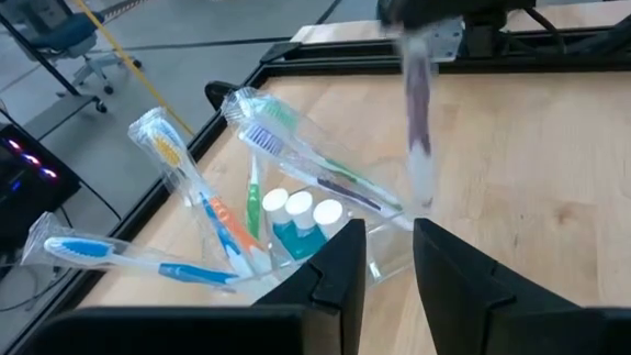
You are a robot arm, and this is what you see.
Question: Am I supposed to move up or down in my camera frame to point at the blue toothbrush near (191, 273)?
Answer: down

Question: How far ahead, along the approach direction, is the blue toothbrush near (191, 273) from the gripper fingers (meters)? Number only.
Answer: 0.116

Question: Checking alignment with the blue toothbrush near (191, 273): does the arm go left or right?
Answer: left

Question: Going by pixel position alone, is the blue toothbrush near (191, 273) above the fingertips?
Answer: no

